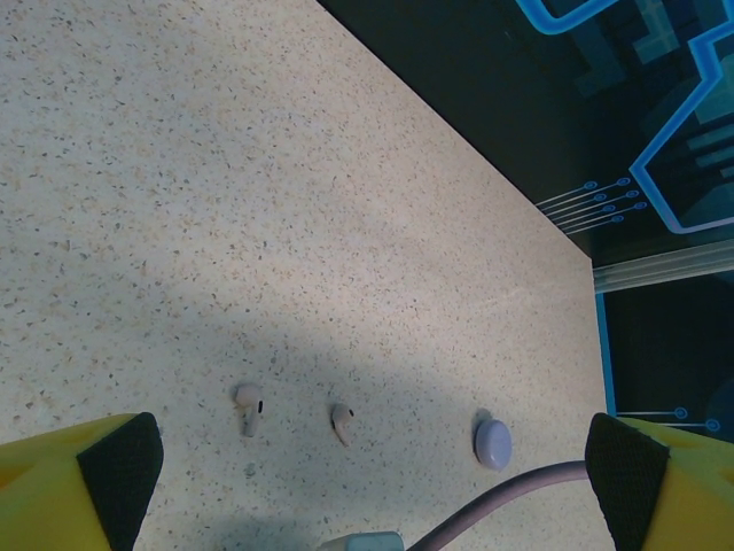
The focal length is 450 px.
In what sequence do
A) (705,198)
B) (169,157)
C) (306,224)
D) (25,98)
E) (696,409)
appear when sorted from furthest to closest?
(696,409), (705,198), (306,224), (169,157), (25,98)

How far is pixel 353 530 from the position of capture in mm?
327

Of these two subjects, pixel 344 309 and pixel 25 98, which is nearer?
pixel 25 98

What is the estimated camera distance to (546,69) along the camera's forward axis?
0.485 m

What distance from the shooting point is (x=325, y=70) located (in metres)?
0.419

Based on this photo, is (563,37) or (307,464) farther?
(563,37)

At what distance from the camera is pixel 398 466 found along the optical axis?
37.2cm

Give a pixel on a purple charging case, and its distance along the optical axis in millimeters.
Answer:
(492, 442), 445 millimeters

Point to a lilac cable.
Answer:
[507,489]

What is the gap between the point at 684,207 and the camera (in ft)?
2.205

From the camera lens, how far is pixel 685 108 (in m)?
0.513

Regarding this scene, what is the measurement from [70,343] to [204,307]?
76mm

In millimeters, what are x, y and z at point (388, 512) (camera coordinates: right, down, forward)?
(17, 189, 354)

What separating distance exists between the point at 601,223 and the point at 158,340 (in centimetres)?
70.6

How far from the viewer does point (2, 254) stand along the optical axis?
0.711 ft

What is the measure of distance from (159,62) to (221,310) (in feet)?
0.568

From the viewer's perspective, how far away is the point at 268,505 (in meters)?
0.285

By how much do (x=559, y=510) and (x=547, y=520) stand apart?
0.035 metres

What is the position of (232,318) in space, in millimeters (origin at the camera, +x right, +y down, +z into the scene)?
(-90, 29, 297)
